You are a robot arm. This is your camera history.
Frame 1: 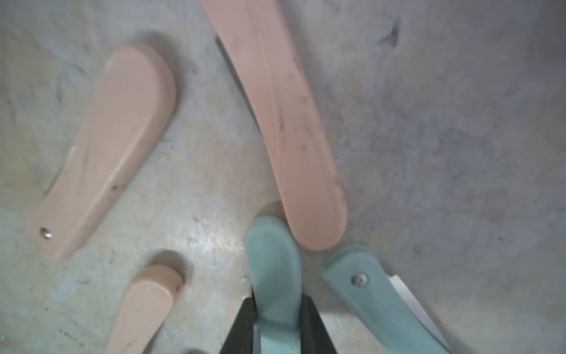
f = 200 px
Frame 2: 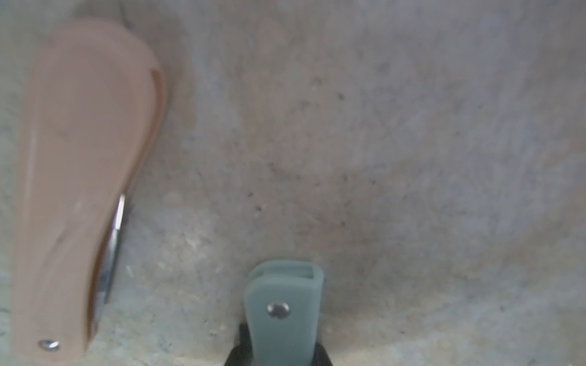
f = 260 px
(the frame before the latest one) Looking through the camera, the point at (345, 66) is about 6.7 centimeters away.
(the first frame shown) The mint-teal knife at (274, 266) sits 7.8 centimeters from the camera.
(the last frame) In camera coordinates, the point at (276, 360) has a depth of 8.0 centimeters.
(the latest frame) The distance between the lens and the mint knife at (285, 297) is 7.4 centimeters.
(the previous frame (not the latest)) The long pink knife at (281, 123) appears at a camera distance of 6.7 centimeters.
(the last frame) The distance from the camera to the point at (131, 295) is 7.8 centimeters.
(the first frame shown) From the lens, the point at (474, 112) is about 6.8 centimeters away.
